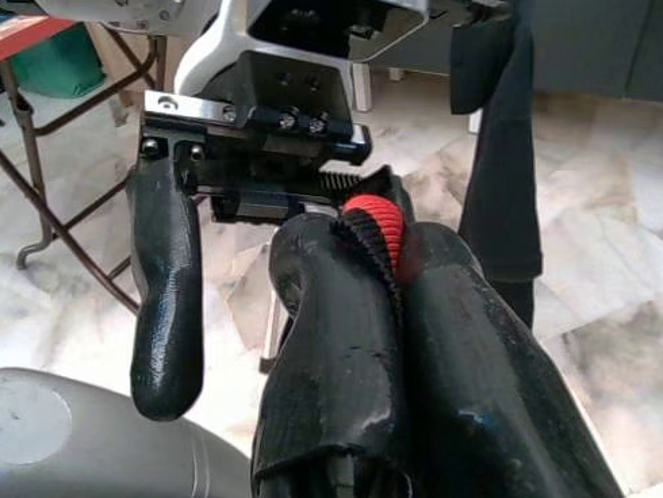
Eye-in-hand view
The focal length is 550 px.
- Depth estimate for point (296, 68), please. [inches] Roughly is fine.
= 7
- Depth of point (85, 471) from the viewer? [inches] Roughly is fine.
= 11
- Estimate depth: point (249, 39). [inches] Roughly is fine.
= 7
